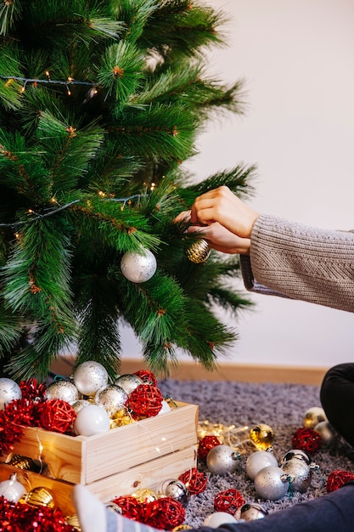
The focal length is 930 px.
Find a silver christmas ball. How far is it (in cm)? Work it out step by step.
Location: (90, 377)
Endpoints: (79, 391), (101, 364)
Span in the image = sqrt((101 - 79)**2 + (391 - 364)**2) = 35 px
Actual span ~ 6.0 cm
Distance from the camera = focal length * actual span / span in the image = 930 * 6.0 / 35 = 159.4 cm
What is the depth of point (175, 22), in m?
1.824
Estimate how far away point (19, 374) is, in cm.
162.3
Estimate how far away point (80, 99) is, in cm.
168.4
